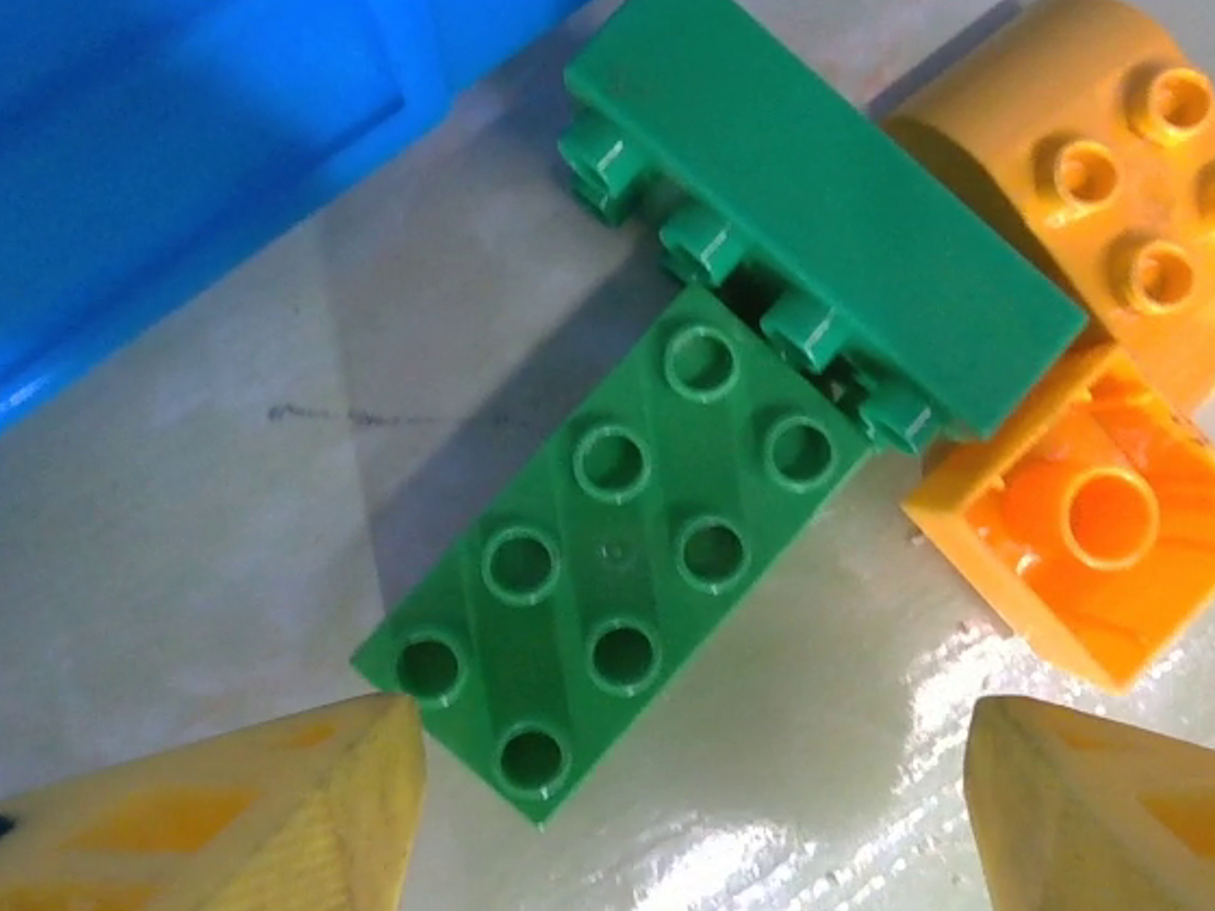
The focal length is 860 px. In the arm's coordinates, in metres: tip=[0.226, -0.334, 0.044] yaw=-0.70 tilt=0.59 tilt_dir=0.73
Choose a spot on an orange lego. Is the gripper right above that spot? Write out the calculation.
Orange lego: pixel (1077, 131)
Spot straight below the gripper: (687, 669)
Gap right in the image ~ 0.050 m
Gap up in the image ~ 0.068 m
Image right, in the arm's axes = (cos(yaw), sin(yaw)) = (cos(-0.70), sin(-0.70)) = (0.765, -0.644)
Image up, in the arm's axes = (-sin(yaw), cos(yaw)) = (0.644, 0.765)
Move = gap right * image right + gap up * image up = 0.050 * (0.765, -0.644) + 0.068 * (0.644, 0.765) = (0.082, 0.020) m
New position = tip + move = (0.226, -0.334) + (0.082, 0.020) = (0.308, -0.314) m
Length of the move = sqrt(0.082**2 + 0.020**2) = 0.084 m
Lined up (within 0.02 m)? 0.084 >= 0.02, so no
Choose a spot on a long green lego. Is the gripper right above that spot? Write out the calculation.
Long green lego: pixel (879, 276)
Spot straight below the gripper: (687, 669)
Gap right in the image ~ 0.020 m
Gap up in the image ~ 0.046 m
Image right, in the arm's axes = (cos(yaw), sin(yaw)) = (cos(-0.70), sin(-0.70)) = (0.765, -0.644)
Image up, in the arm's axes = (-sin(yaw), cos(yaw)) = (0.644, 0.765)
Move = gap right * image right + gap up * image up = 0.020 * (0.765, -0.644) + 0.046 * (0.644, 0.765) = (0.045, 0.022) m
New position = tip + move = (0.226, -0.334) + (0.045, 0.022) = (0.271, -0.312) m
Length of the move = sqrt(0.045**2 + 0.022**2) = 0.050 m
Lined up (within 0.02 m)? 0.050 >= 0.02, so no
